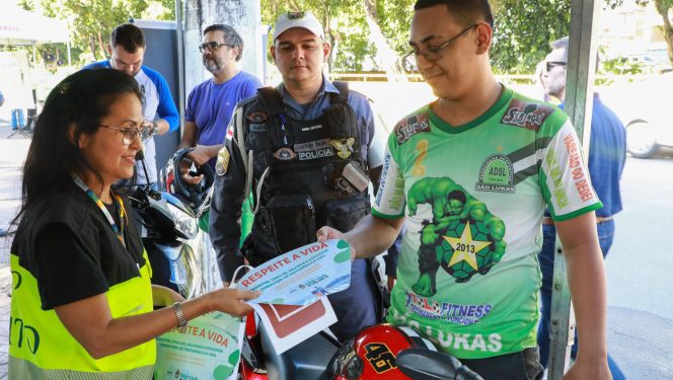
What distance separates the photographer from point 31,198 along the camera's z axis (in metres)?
1.60

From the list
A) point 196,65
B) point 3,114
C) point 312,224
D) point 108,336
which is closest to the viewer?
point 108,336

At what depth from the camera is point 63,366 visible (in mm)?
1580

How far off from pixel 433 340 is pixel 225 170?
1.51m

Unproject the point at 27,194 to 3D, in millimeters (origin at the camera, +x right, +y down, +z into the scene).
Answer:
(-855, 11, 1635)

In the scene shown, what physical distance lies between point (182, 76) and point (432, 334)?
4.62m

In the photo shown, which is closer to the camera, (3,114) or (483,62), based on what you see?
(483,62)

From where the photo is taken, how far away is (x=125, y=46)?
4449 mm

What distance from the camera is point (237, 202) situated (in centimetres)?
287

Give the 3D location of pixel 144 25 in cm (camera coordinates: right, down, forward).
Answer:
(-177, -151, 544)

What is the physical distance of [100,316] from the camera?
1489 millimetres

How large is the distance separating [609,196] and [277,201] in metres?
2.06

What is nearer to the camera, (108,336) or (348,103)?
(108,336)

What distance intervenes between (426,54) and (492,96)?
223mm

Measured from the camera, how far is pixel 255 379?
74.4 inches

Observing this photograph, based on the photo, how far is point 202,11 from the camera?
16.1 feet

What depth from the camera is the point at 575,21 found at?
212 cm

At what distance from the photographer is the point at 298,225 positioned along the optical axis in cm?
251

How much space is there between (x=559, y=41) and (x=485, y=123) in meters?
2.57

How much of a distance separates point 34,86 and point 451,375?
22375mm

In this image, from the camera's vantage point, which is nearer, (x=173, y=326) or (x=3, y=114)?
(x=173, y=326)

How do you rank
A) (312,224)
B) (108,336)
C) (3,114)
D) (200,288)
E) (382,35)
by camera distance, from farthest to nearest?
(3,114), (382,35), (200,288), (312,224), (108,336)

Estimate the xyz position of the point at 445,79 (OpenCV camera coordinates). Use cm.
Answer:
(31, -31, 169)
